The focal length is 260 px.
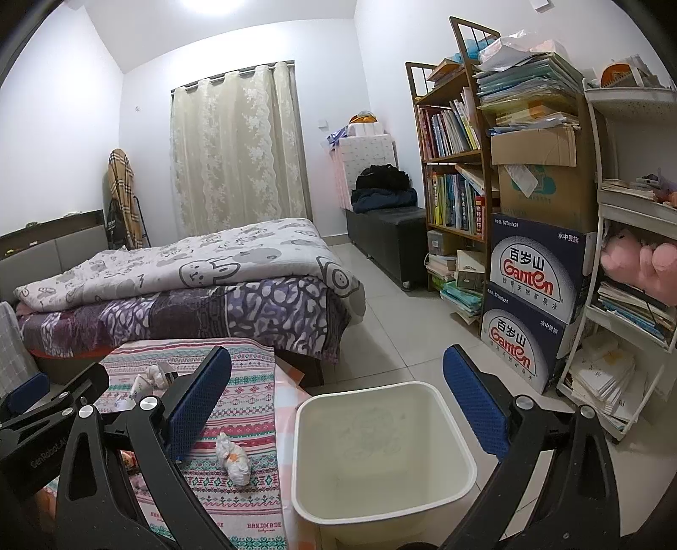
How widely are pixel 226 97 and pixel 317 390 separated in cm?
291.5

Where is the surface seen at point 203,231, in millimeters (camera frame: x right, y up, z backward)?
(-1462, 490, -2529)

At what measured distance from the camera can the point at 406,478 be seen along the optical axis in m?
0.404

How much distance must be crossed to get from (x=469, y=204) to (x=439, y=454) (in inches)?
35.73

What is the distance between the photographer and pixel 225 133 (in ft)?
7.430

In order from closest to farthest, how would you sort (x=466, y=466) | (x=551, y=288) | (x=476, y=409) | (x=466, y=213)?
(x=476, y=409)
(x=466, y=466)
(x=551, y=288)
(x=466, y=213)

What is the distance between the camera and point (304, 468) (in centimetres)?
28.9

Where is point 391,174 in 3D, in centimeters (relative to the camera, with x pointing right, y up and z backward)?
(41.9, 81.2, -194.3)

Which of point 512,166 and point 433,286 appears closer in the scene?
point 512,166

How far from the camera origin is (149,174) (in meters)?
2.227

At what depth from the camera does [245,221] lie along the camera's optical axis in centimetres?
258.7

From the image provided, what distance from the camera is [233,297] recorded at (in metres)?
0.667

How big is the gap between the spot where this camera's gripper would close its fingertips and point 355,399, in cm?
31.6

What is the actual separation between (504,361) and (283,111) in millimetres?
2778

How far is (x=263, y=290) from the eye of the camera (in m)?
0.675

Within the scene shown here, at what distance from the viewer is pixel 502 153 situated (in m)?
0.600

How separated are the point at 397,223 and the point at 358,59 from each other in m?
2.389

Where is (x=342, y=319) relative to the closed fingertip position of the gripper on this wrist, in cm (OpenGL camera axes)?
(0.8, -8.8, -61.9)

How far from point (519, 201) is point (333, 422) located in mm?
750

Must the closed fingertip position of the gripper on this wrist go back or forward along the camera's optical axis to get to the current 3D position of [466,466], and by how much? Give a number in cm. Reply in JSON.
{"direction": "forward", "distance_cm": 10.3}

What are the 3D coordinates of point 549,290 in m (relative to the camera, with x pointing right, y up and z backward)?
(0.561, -0.037, -0.528)

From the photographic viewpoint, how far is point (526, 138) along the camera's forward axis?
0.473m

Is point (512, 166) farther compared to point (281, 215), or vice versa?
point (281, 215)

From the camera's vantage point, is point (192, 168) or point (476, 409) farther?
point (192, 168)

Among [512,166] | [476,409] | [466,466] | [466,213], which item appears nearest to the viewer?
[476,409]

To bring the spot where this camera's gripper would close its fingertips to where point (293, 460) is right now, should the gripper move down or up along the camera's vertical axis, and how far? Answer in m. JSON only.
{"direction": "down", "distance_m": 0.206}

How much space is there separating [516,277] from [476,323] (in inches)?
15.22
